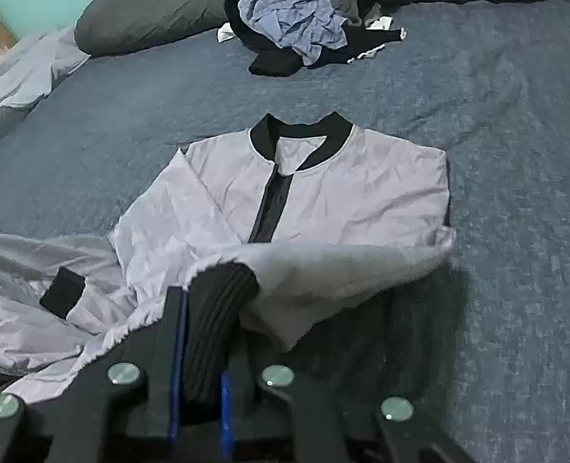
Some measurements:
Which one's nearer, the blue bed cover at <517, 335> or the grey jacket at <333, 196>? The blue bed cover
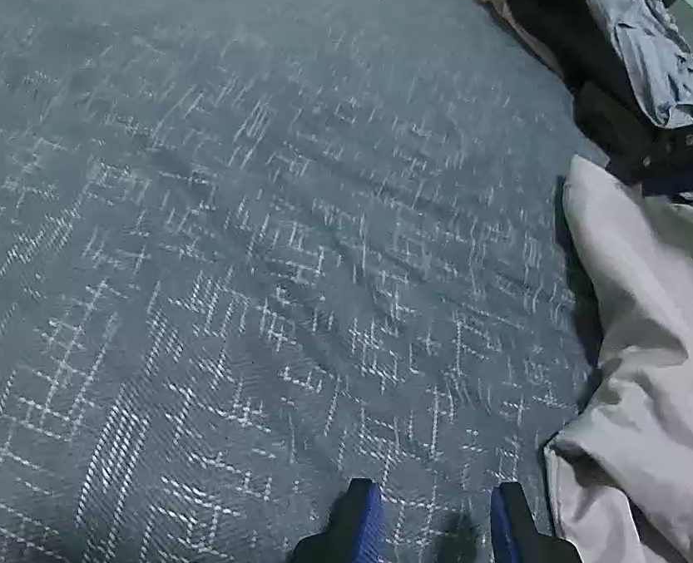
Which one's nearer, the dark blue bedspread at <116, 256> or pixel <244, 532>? Pixel <244, 532>
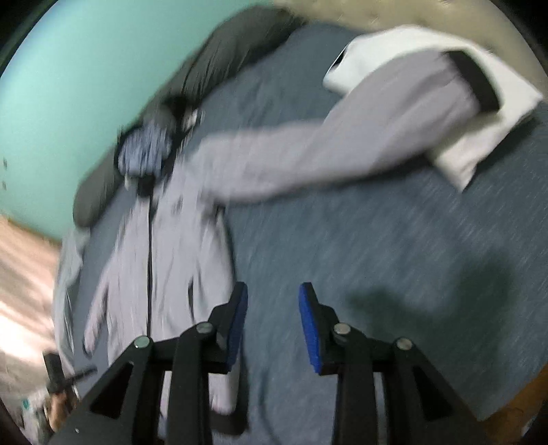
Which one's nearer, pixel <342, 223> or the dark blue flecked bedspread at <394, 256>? The dark blue flecked bedspread at <394, 256>
